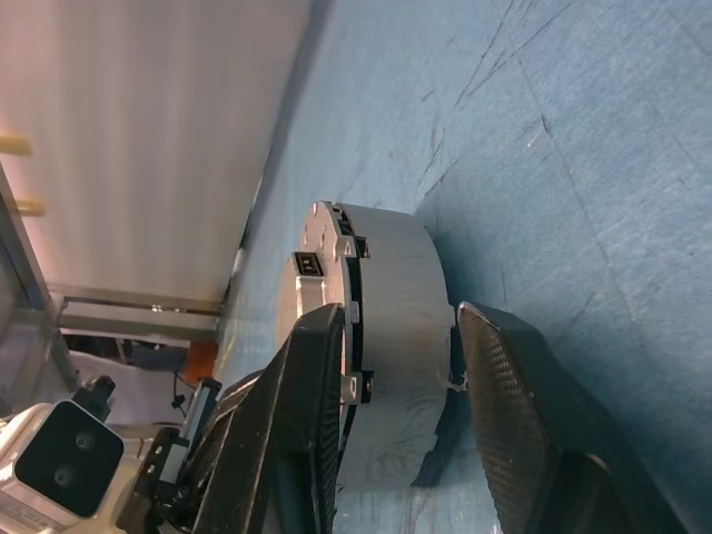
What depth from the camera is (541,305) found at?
110mm

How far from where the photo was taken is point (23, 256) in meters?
0.828

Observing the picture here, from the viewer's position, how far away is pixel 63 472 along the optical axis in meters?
0.186

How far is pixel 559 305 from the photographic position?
4.11 inches

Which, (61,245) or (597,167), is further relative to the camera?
(61,245)

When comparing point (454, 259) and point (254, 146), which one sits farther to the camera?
point (254, 146)

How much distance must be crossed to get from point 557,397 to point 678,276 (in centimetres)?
3.7

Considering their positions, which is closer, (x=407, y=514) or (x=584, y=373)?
(x=584, y=373)

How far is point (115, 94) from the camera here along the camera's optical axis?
2.063ft

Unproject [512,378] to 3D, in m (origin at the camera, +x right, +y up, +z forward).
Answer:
(0.027, -0.018, 0.071)

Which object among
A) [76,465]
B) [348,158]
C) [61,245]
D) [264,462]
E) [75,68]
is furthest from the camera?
[61,245]

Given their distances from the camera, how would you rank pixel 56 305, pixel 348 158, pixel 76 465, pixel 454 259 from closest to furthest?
pixel 454 259
pixel 76 465
pixel 348 158
pixel 56 305

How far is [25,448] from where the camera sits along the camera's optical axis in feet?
0.584

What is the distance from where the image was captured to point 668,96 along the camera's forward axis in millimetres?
87

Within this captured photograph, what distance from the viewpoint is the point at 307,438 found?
0.201 ft

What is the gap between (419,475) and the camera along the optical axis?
0.151m

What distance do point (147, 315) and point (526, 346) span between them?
1107mm

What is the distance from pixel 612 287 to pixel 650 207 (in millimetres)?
18

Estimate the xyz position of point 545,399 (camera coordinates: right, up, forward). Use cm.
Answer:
(2.9, -2.0, 6.5)

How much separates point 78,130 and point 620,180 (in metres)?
0.775

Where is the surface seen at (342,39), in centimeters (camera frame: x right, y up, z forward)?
(-0.6, 18.7, 36.0)

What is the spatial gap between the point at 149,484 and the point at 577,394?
0.218 m

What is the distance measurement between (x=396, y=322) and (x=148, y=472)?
0.588 feet
